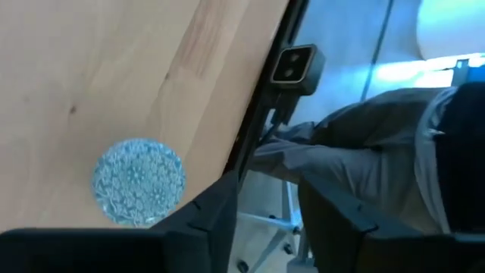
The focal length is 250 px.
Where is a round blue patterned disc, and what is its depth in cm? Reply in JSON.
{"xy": [139, 182], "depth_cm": 16.8}
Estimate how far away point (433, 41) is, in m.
2.660
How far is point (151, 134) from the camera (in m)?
0.211
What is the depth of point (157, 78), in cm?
20.9
